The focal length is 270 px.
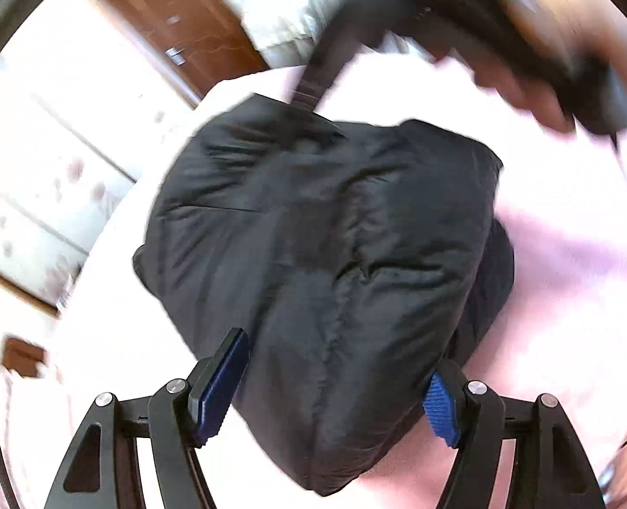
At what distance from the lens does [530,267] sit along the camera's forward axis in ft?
0.721

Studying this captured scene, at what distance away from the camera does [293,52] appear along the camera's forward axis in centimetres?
145.3

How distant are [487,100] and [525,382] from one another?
0.431 meters

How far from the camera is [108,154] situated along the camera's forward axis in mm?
1423

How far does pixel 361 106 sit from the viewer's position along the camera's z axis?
485mm

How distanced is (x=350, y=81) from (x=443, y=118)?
0.300 meters

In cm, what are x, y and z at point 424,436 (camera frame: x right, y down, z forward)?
(10.7, 17.7, 20.1)

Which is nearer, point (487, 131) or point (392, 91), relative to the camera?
point (487, 131)

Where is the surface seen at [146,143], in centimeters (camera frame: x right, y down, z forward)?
(-123.7, -83.1, 158.7)

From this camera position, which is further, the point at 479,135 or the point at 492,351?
the point at 479,135

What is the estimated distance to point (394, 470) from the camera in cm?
19.7

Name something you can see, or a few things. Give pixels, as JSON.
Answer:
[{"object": "jacket", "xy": [325, 252]}]

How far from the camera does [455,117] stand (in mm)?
354

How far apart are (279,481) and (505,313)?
1.075ft

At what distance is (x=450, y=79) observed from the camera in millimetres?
397

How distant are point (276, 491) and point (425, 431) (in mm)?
204

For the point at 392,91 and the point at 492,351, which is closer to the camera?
the point at 492,351

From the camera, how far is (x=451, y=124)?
0.352 m
